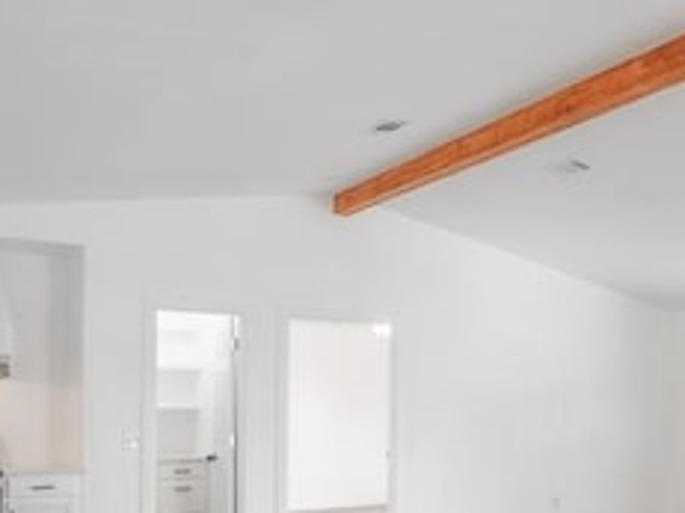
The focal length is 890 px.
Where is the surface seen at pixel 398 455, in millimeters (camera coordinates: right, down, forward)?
(481, 1692, 7558)

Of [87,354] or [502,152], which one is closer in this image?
[502,152]

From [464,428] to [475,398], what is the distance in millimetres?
300

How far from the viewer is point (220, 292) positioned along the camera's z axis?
7146 millimetres

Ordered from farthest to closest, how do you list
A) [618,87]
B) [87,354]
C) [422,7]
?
1. [87,354]
2. [618,87]
3. [422,7]

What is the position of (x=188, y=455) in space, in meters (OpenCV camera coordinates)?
(-1.35, 1.85, 8.56)

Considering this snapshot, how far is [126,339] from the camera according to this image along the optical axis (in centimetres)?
686

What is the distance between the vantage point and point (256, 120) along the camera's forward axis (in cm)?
510

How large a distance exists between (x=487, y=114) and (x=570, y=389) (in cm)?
405

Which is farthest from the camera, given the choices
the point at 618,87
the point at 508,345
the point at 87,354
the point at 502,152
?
the point at 508,345

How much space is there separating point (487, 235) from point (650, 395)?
2.73 metres

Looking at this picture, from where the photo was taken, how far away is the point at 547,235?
7.54 meters

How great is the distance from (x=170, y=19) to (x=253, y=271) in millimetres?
3809

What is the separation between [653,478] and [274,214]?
4782 mm

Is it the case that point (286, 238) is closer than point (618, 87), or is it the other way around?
point (618, 87)

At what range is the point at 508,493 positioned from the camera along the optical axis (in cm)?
800

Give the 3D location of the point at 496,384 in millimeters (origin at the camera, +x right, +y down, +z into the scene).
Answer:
(1420, 1172, 8117)

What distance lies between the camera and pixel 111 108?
4596mm

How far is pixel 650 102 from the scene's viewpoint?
467 cm

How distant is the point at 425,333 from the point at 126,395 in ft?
8.05

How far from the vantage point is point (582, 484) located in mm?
8398

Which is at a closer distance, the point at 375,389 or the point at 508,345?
the point at 508,345

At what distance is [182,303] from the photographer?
7040mm
